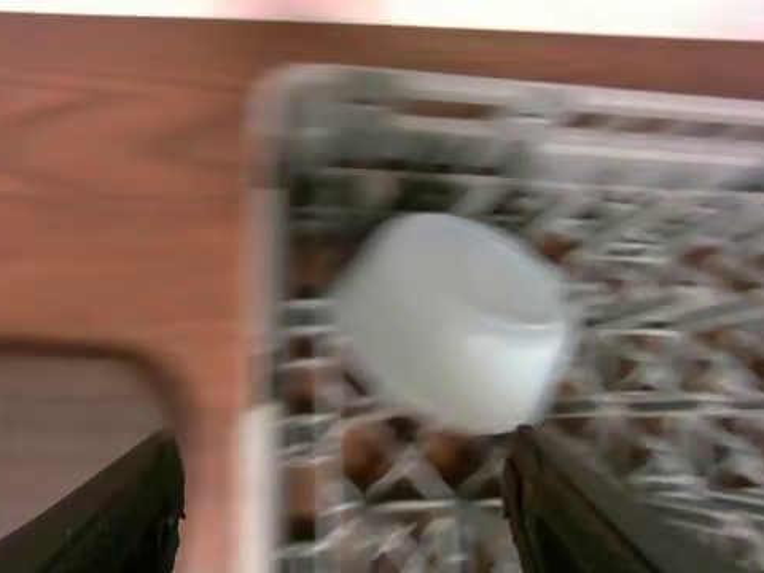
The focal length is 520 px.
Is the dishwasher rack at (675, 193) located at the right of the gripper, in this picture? yep
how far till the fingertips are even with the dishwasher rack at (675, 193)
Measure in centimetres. 29.2 centimetres
